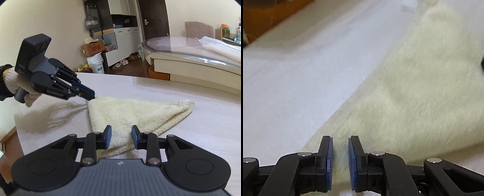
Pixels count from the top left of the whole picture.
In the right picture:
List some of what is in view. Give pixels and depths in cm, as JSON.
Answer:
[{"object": "pale wooden table", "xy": [255, 93], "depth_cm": 22.6}, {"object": "cream towel", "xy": [435, 86], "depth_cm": 20.1}]

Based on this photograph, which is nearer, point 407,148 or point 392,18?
point 407,148

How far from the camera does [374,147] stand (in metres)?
0.171

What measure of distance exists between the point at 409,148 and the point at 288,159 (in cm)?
9.3

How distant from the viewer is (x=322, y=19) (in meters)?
0.290

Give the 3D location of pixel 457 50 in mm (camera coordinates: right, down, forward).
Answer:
(87, -42, 226)

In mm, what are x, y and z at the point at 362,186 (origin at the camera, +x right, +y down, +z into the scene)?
(0, 37, 105)

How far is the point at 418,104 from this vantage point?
0.624 feet

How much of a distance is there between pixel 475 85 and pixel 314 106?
13.6 cm

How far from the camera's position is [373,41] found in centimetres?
26.2

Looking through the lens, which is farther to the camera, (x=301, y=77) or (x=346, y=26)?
(x=346, y=26)

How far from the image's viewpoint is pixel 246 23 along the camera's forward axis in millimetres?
309

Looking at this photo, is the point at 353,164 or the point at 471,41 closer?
the point at 353,164

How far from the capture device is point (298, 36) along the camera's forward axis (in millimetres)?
273

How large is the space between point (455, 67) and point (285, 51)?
0.554 feet

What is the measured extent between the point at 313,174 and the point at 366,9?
0.792 feet

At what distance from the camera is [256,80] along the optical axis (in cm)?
23.6

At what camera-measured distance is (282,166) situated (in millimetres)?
94
